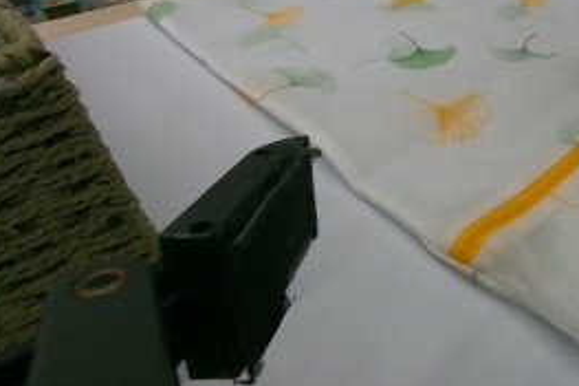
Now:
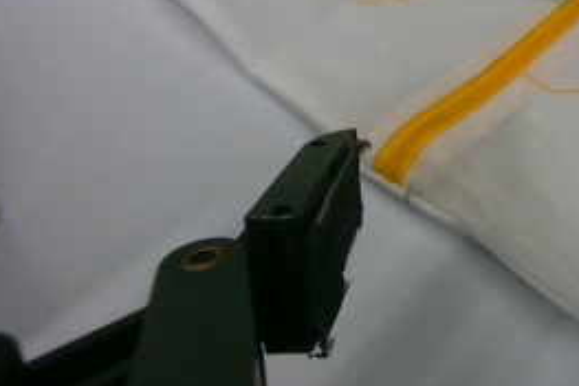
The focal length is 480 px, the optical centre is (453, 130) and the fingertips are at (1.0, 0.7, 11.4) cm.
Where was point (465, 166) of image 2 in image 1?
[516, 253]
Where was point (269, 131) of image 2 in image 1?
[371, 230]
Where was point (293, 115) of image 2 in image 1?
[389, 220]
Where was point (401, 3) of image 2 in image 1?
[460, 144]
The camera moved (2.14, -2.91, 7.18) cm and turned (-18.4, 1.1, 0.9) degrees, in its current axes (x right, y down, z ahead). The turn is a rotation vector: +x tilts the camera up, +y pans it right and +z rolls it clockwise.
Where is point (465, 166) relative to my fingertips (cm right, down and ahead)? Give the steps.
Same point in image 1: (516, 253)
Lens distortion: small
Corrected for the turn = (516, 253) rotated by (18.4, -1.1, -0.9) degrees = (506, 95)
Disparity in y = 95 − 166 = -71 px
Pixels from centre = 95 − 130 = -35 px
Depth = (focal length × move down − pixels from centre × move ahead) / disparity = (480 × (-2.91) − (-35) × 7.18) / (-71) = (-1396.8 − (-251.3)) / (-71) = -1145.5 / (-71) = 16.1 cm
Right of the camera = (x − centre x) × depth / focal length = (465 − 453) × 16.1 / 480 = 0.4 cm
Down from the camera = (y − centre y) × depth / focal length = (166 − 130) × 16.1 / 480 = 1.2 cm
From the fingertips = (right, down, depth) − fingertips = (0.4, 1.2, 16.1) − (1.0, 0.7, 11.4) = (-0.6, 0.5, 4.7) cm
Would closing now pinch that exact spot? no
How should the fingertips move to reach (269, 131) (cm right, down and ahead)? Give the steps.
Same point in image 1: (371, 230)
Lens distortion: small
Corrected for the turn = (371, 230) rotated by (18.4, -1.1, -0.9) degrees = (363, 76)
Disparity in x = 363 − 269 = 94 px
Pixels from centre = 363 − 453 = -90 px
Depth = (focal length × move right − pixels from centre × move ahead) / disparity = (480 × 2.14 − (-90) × 7.18) / 94 = (1027.2 − (-646.2)) / 94 = 1673.4 / 94 = 17.8 cm
Right of the camera = (x − centre x) × depth / focal length = (269 − 453) × 17.8 / 480 = -6.8 cm
Down from the camera = (y − centre y) × depth / focal length = (131 − 130) × 17.8 / 480 = 0.0 cm
From the fingertips = (right, down, depth) − fingertips = (-6.8, 0.0, 17.8) − (1.0, 0.7, 11.4) = (-7.8, -0.7, 6.4) cm
Would closing now pinch that exact spot? no
